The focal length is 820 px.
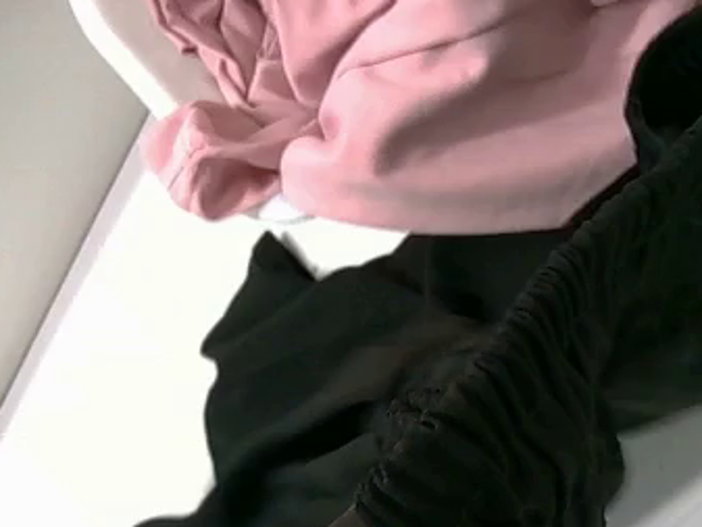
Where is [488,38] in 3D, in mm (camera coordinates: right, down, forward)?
(48, -78, 290)

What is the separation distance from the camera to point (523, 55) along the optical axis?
296 mm

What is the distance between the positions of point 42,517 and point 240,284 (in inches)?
16.50

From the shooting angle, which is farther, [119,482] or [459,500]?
[119,482]

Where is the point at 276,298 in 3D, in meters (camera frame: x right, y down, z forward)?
(-0.048, 0.025, 0.559)

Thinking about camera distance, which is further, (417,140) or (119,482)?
(119,482)

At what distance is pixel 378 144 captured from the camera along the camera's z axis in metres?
0.312

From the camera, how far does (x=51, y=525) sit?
85.2cm

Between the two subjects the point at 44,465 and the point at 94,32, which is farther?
the point at 44,465

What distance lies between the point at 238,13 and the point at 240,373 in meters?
0.233

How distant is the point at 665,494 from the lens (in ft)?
1.294

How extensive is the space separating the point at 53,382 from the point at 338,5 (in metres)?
0.589

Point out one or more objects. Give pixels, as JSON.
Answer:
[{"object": "gathered waistband", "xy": [578, 371]}]

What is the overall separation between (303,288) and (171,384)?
204 mm

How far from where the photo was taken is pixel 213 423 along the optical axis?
23.91 inches

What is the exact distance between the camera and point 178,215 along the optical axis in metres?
0.667

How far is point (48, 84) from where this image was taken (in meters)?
0.624

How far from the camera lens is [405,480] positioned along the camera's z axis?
109 millimetres
